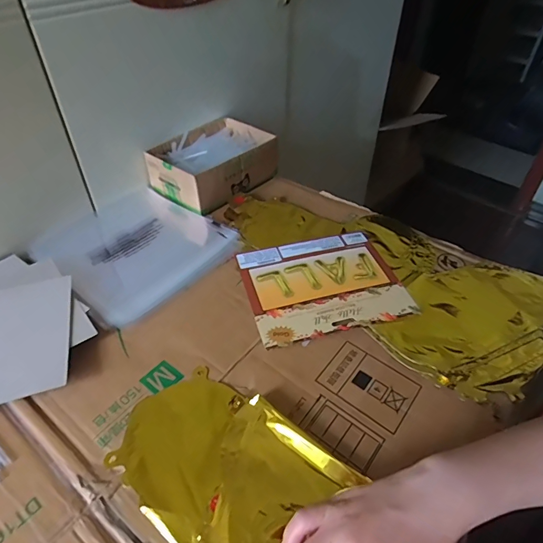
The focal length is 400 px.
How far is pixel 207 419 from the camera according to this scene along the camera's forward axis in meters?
0.388

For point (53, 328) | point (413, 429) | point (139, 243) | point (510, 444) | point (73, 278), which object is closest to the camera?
point (510, 444)

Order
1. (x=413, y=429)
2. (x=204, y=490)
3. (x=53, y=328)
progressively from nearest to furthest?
(x=204, y=490) → (x=413, y=429) → (x=53, y=328)

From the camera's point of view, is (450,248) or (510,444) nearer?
(510,444)

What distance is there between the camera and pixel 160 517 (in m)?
0.326

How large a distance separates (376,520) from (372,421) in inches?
5.13

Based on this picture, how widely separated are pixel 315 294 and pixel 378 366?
117 millimetres

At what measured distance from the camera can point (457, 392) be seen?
1.377 ft

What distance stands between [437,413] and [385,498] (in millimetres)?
150

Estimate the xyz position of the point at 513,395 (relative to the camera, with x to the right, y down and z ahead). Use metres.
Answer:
(0.252, 0.128, 0.420)

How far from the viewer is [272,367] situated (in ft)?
1.413

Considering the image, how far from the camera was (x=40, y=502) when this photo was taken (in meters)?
0.336

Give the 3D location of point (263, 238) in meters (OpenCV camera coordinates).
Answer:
(-0.013, -0.053, 0.642)

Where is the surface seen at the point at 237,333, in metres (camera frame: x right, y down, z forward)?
(-0.039, 0.071, 0.461)

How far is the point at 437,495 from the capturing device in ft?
0.925

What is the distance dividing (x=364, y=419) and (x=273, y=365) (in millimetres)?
105

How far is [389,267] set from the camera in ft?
1.790

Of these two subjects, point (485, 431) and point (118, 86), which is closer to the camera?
point (485, 431)

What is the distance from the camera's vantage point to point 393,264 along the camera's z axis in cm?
55.5

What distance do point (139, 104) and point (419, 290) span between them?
19.76 inches

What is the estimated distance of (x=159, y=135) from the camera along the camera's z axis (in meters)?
0.676

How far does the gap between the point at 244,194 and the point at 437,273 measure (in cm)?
31.6

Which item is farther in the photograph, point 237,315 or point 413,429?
point 237,315
